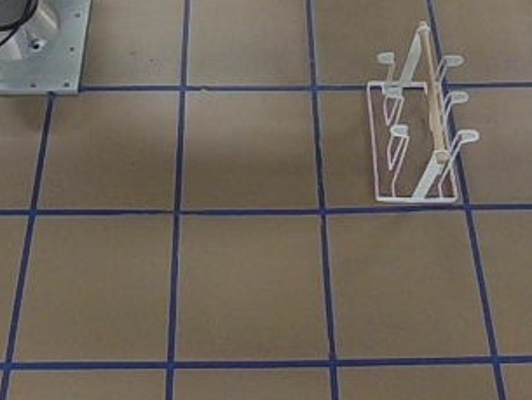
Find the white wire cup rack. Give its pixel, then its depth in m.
(416, 145), 1.113 m
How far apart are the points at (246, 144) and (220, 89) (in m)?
0.12
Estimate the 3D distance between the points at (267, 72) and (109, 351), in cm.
55.1
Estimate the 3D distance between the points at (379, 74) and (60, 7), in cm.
62.3
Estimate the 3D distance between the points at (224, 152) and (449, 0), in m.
0.55
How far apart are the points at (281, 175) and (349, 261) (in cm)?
18.1
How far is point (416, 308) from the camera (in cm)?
98.1
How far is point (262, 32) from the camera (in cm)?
124.4
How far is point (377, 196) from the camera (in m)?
1.07
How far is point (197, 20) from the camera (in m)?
1.26
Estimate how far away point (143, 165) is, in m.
1.11
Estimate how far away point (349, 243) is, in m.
1.03
